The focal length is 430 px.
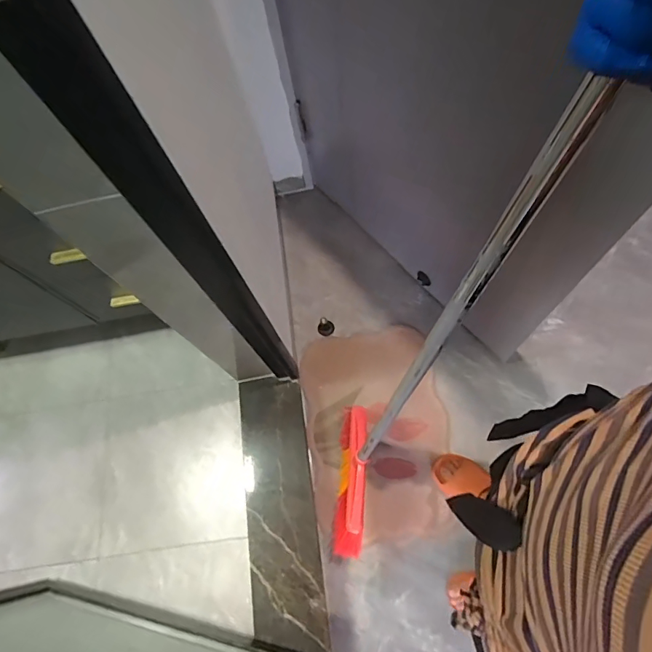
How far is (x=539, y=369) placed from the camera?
1.21 m

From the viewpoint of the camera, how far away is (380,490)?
3.741 ft

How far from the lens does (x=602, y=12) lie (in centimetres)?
20.9

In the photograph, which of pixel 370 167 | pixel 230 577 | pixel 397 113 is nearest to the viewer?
pixel 230 577

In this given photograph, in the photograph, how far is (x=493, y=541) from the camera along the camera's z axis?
0.35 meters

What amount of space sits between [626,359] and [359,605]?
94.4 cm

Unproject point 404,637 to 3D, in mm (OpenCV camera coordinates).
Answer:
(184, 727, 1012)

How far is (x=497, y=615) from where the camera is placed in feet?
1.16

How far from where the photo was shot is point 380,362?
1279 millimetres

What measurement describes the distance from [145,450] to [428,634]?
0.84 m

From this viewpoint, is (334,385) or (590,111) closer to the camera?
(590,111)

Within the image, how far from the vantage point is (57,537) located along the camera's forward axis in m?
1.11

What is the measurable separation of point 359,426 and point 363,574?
40.4cm

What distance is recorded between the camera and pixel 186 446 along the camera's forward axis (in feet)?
3.83

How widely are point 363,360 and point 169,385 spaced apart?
1.830 feet

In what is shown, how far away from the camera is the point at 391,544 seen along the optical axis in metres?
1.10

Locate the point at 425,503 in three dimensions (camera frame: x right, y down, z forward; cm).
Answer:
(25.7, 45.8, 112.1)

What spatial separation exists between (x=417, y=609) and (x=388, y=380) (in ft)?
1.85

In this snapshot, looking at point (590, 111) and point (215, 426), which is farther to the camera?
point (215, 426)

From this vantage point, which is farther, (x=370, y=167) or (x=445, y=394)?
(x=370, y=167)

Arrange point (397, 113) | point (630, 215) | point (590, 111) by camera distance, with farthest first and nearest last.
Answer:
1. point (397, 113)
2. point (630, 215)
3. point (590, 111)

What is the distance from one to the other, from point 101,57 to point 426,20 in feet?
2.49

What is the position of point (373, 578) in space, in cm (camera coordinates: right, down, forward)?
(11.7, 62.2, 106.7)
